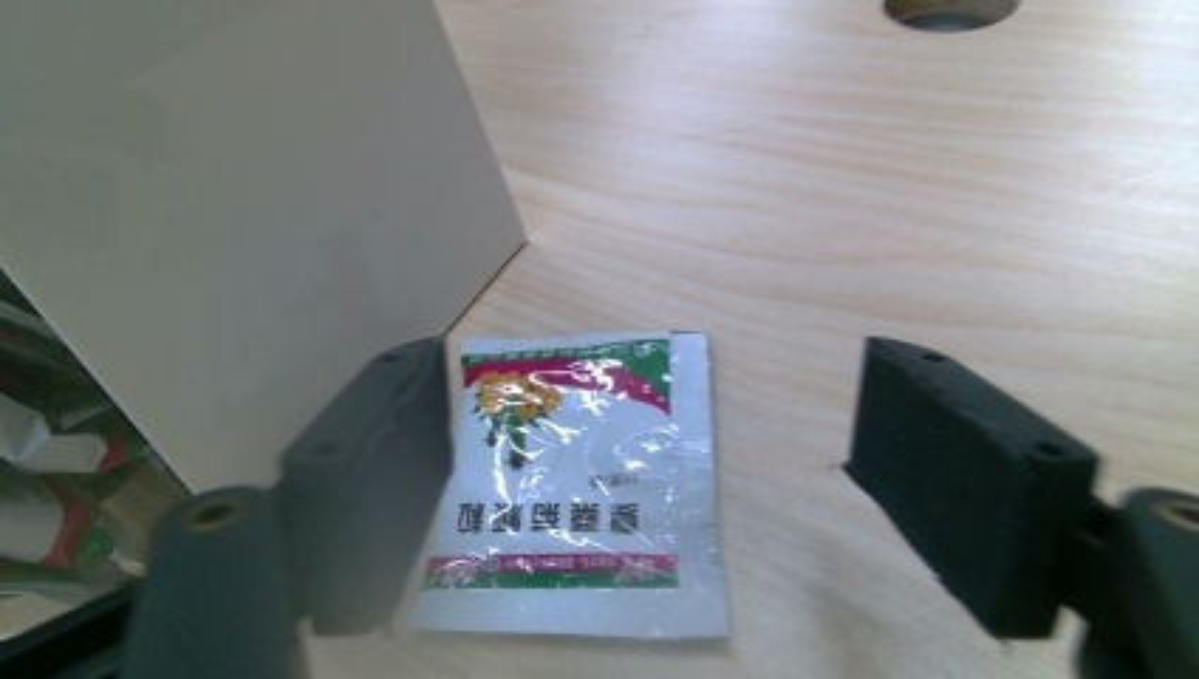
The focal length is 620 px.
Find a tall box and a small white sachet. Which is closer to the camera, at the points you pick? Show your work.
Tall box: at (241, 213), depth ≈ 12.9 cm
Small white sachet: at (589, 479), depth ≈ 15.1 cm
Comparison: 12.9 < 15.1
Answer: tall box
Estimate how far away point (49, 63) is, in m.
0.097
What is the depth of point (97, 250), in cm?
11.0
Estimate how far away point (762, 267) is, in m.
0.188
